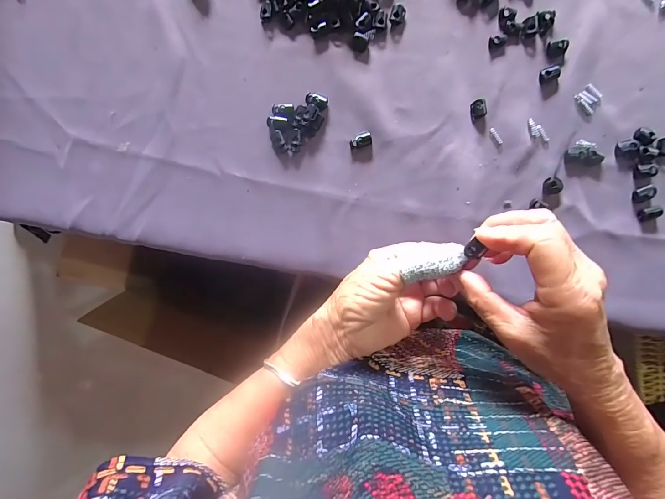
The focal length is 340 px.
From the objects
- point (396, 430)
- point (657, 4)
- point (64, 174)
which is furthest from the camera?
point (64, 174)

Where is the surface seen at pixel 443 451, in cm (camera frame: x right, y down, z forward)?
(6.8, 12.5, 21.0)

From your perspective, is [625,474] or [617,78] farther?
[617,78]

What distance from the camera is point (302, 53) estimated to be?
323 mm

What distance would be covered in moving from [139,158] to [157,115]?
1.84 inches

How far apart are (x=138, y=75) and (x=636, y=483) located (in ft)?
1.744

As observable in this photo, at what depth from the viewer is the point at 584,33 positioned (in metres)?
0.289

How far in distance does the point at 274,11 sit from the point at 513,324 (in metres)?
0.333

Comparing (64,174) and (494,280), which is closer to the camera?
(494,280)

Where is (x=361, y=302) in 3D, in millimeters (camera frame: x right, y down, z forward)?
(21, 39, 249)

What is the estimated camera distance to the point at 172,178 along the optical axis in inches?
13.50

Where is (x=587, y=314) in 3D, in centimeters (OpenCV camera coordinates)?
(14.0, 3.6, 18.7)

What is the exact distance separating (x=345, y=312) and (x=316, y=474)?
0.337 feet

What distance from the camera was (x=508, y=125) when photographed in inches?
12.04

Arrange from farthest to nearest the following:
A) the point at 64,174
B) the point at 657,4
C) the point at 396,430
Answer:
the point at 64,174, the point at 657,4, the point at 396,430

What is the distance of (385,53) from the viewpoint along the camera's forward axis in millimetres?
315

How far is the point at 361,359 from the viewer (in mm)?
271

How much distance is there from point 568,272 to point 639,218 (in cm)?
17.6

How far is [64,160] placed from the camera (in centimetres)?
35.5

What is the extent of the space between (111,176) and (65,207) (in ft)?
0.193

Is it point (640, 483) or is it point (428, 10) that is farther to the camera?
point (428, 10)

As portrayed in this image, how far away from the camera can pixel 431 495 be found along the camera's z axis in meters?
0.179

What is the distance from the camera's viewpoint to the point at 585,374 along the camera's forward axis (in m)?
0.206
